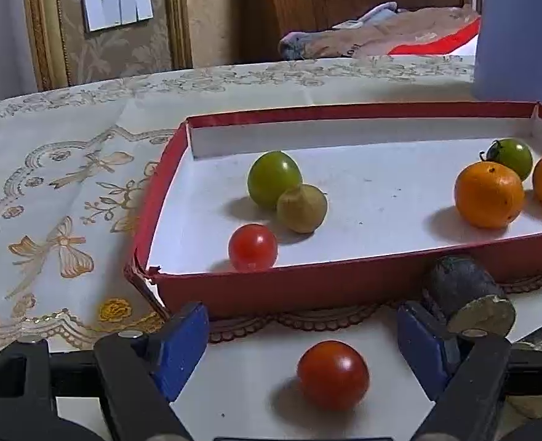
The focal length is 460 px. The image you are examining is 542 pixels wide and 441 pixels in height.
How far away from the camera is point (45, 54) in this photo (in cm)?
78.6

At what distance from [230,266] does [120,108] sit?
0.329 m

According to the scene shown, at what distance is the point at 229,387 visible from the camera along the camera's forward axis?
17.8 centimetres

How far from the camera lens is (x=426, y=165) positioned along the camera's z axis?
0.330 m

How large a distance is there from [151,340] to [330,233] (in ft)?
0.571

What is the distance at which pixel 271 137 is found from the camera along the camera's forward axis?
356 millimetres

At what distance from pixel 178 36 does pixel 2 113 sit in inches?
23.46

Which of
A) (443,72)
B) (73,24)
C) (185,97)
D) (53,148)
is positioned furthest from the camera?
(73,24)

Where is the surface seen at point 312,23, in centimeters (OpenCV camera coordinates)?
(11.6, -58.2, 127.4)

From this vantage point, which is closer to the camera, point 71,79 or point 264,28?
point 71,79

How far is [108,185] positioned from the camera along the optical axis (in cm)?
33.0

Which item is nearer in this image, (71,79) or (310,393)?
(310,393)

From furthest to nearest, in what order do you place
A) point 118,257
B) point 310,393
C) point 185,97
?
point 185,97 → point 118,257 → point 310,393

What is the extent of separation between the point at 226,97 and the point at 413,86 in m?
0.225

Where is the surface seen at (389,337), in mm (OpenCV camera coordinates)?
(52, 52, 194)

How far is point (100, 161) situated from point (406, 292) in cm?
26.7

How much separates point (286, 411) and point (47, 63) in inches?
33.83

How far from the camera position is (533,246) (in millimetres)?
197

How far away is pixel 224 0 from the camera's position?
1.160 meters

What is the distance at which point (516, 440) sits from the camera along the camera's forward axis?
5.6 cm

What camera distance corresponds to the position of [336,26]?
54.13 inches

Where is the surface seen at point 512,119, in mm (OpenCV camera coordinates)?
(214, -89, 363)

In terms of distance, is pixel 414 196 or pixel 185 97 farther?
pixel 185 97
